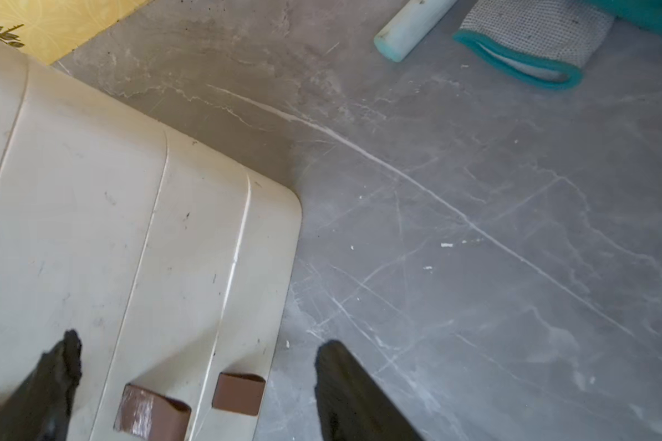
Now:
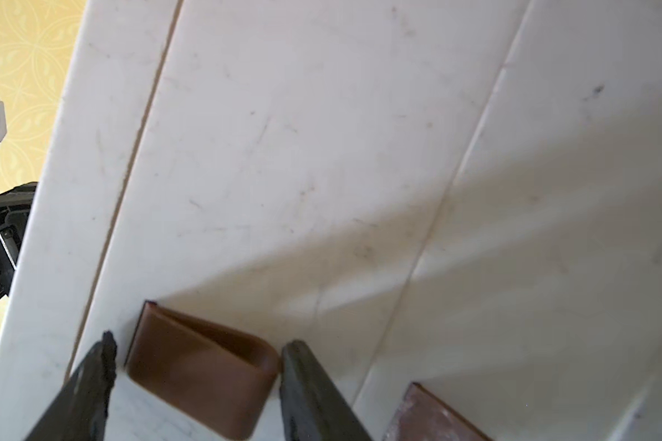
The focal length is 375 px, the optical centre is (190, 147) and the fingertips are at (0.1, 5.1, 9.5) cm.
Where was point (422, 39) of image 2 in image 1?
[119, 205]
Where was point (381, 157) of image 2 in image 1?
[103, 268]
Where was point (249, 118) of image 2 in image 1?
[30, 266]
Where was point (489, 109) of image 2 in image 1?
[149, 233]
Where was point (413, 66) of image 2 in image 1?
[116, 219]
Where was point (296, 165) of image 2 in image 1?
[59, 285]
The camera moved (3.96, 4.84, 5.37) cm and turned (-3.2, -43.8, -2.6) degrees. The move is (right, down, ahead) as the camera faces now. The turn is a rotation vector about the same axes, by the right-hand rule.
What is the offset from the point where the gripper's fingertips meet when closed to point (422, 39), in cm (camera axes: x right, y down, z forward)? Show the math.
In image 1: (119, 205)
Lens distortion: small, but non-square pixels can throw off triangulation
Depth by eye ≈ 8.9 cm
Right of the camera ≈ 5.5 cm
Down from the camera ≈ -2.4 cm
From the fingertips = (right, down, depth) - fingertips = (5.5, -2.4, 8.9) - (0.1, 5.1, 9.5) = (5.4, -7.5, -0.6) cm
Would the fingertips close on that exact spot? no
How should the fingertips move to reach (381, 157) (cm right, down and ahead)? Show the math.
In image 1: (103, 268)
Lens distortion: small, but non-square pixels can throw off triangulation
Depth by eye ≈ 9.3 cm
Right of the camera = (x - centre x) * depth / focal length = (381 - 190) * 9.3 / 375 = 4.7 cm
Down from the camera = (y - centre y) * depth / focal length = (157 - 147) * 9.3 / 375 = 0.2 cm
From the fingertips = (right, down, depth) - fingertips = (4.7, 0.2, 9.3) - (0.1, 5.1, 9.5) = (4.6, -4.9, -0.2) cm
Would the fingertips close on that exact spot? no
